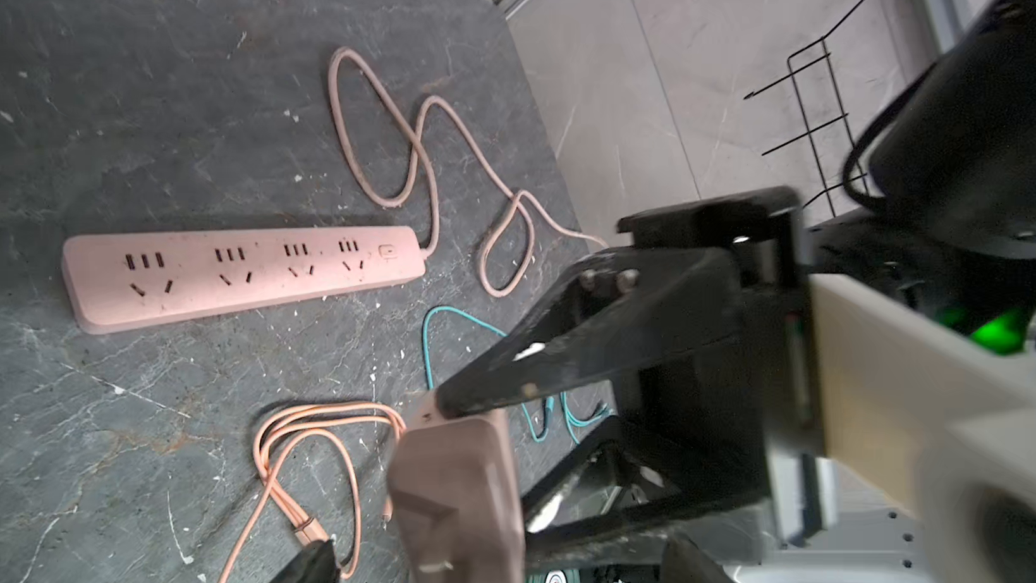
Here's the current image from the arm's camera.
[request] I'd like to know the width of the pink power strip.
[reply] Best guess: 4.7 cm.
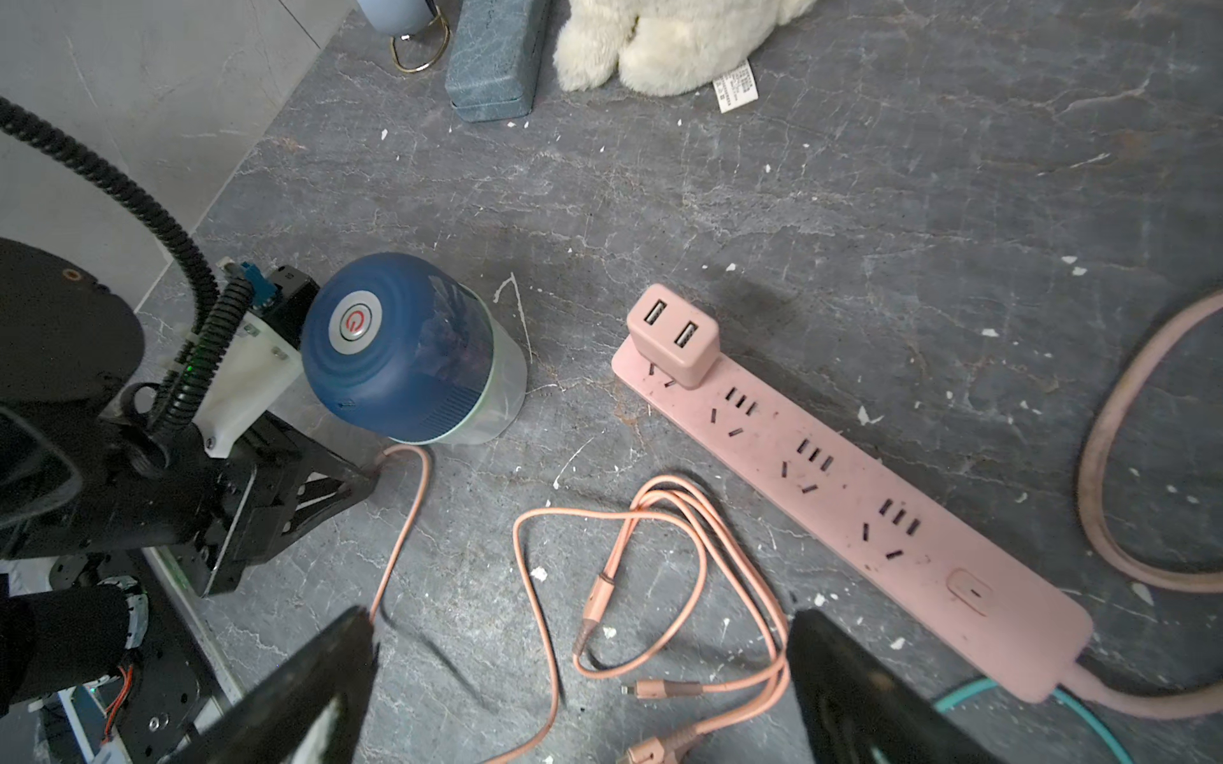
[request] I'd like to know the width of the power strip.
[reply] Best guess: 4.5 cm.
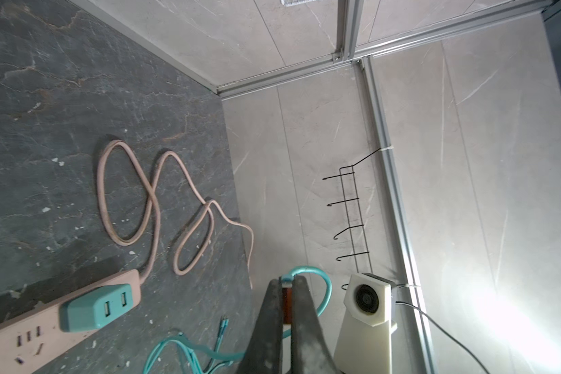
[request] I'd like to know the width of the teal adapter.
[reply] Best guess: 3.5 cm.
